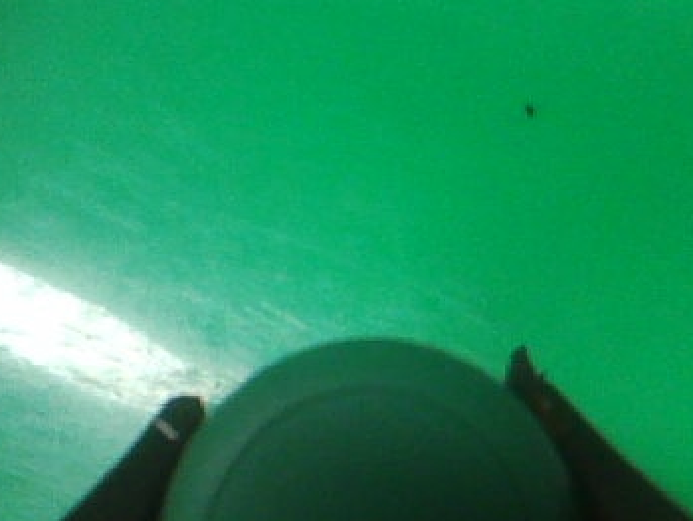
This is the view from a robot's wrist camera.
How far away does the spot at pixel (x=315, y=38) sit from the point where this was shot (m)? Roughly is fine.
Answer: 0.23 meters
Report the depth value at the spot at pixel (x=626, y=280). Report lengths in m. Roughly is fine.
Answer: 0.21 meters
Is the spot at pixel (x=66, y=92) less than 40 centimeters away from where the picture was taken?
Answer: Yes
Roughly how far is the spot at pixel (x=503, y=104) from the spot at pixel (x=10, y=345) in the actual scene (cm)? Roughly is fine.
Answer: 12 centimeters
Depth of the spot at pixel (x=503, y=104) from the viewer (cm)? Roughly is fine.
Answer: 22 centimeters
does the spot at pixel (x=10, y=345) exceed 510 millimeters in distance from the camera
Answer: No
